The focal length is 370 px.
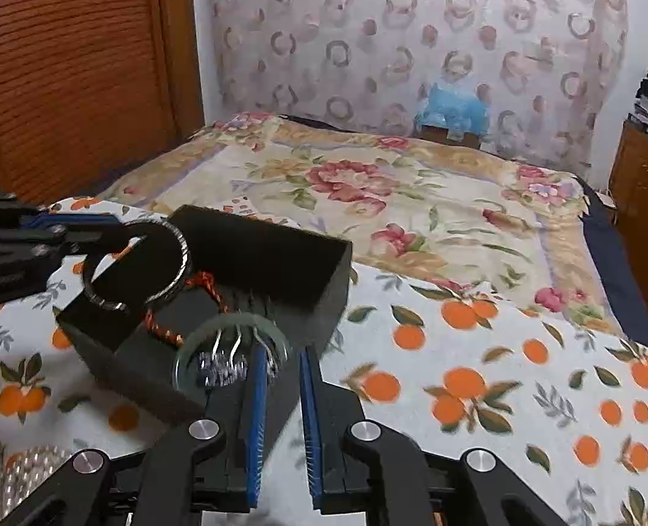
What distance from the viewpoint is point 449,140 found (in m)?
1.661

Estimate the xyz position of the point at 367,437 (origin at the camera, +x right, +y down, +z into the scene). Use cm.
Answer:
(1.1, 3.9, 7.7)

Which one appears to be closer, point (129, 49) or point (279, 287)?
point (279, 287)

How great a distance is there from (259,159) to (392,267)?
651 millimetres

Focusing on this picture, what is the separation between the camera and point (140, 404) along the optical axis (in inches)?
7.19

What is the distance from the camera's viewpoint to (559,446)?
6.70 inches

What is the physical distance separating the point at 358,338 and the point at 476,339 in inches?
3.22

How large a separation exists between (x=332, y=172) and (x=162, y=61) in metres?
0.732

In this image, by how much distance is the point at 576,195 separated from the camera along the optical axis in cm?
103.9

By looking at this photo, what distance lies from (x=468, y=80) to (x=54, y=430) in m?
2.056

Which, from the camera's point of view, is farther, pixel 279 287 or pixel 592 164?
pixel 592 164

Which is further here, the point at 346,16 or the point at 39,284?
the point at 346,16

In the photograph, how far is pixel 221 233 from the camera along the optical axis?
0.824 ft

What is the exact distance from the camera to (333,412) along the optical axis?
9.0 centimetres

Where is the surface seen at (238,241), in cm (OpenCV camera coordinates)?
(-5.8, -1.5, 24.9)

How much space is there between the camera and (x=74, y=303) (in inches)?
6.84

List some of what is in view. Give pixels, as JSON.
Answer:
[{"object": "jade bangle", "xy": [277, 330]}]

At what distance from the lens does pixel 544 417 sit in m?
0.187
